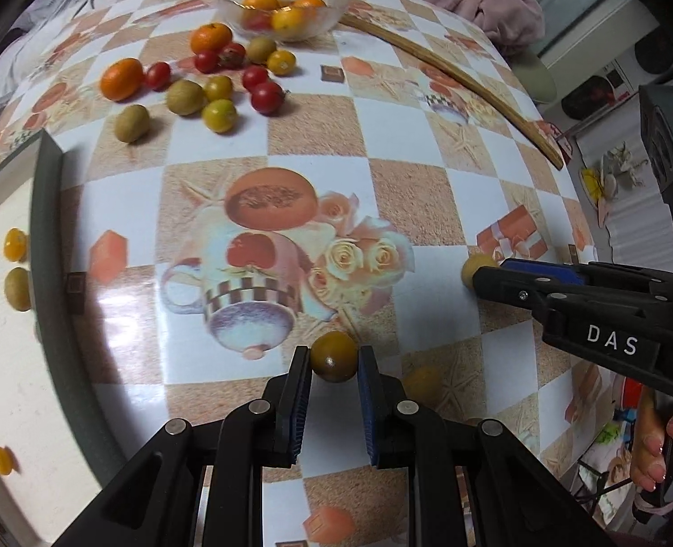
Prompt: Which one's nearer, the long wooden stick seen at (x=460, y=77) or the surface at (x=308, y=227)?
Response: surface at (x=308, y=227)

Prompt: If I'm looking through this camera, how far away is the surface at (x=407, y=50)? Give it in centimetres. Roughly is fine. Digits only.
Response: 23

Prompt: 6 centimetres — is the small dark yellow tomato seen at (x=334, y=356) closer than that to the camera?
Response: No.

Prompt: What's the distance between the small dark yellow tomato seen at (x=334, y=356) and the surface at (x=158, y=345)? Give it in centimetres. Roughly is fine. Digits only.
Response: 9

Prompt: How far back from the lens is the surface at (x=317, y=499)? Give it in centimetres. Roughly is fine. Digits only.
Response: 12

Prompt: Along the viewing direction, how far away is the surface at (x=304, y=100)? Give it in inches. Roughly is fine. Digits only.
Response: 7

